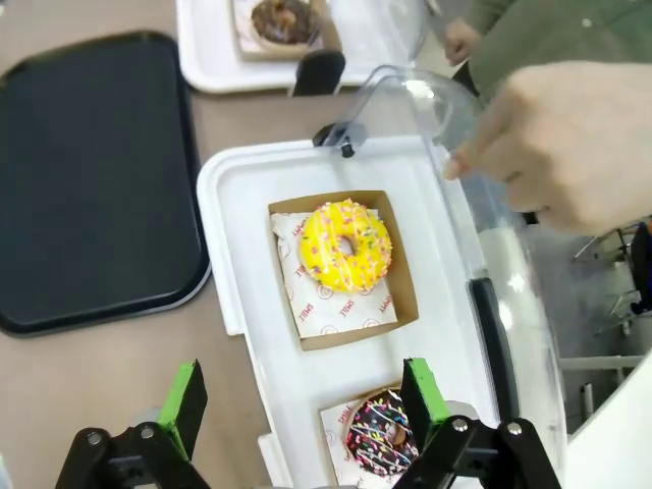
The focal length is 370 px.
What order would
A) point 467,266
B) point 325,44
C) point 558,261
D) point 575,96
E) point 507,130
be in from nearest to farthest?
point 575,96 < point 507,130 < point 467,266 < point 325,44 < point 558,261

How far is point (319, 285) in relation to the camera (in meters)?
0.365

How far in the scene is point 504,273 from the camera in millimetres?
200

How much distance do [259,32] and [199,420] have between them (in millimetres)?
419

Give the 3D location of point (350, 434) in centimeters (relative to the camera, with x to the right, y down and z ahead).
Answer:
(2.0, 17.1, 31.9)

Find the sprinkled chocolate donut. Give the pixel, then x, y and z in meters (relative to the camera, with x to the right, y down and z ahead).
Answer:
(378, 434), at (0.045, 0.170, 0.315)

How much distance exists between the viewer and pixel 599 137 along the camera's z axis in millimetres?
129

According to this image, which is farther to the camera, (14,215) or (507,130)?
(14,215)

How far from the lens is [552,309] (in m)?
1.474

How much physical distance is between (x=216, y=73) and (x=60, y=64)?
21.0cm

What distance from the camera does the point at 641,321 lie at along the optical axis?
1.688 metres

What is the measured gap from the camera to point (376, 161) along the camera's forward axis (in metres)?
0.414

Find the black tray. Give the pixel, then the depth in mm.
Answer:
(92,172), 323 mm

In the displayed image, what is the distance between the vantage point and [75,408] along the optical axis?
0.904 ft

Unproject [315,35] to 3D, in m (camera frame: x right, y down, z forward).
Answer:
(-0.018, -0.265, 0.398)

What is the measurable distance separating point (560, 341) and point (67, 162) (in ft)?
6.035

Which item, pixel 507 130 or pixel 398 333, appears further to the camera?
pixel 398 333

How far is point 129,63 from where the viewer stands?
0.355 m

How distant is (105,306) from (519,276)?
0.344 m
